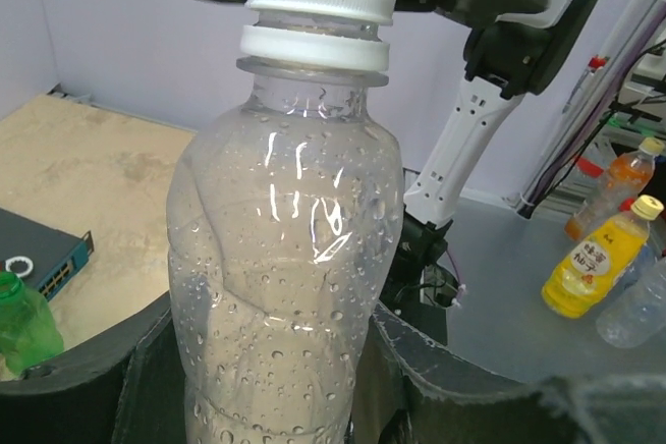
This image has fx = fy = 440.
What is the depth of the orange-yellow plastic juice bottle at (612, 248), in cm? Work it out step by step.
Actual size ≈ 22.0 cm
Edges: (552, 309), (659, 202)
Size in pixels = sqrt((659 - 552)^2 + (309 - 202)^2) = 151 px
Depth = focal length * actual size / size in pixels = 440 * 22.0 / 151 = 64.1 cm
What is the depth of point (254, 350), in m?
0.087
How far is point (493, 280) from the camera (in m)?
0.739
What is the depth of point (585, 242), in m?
0.654
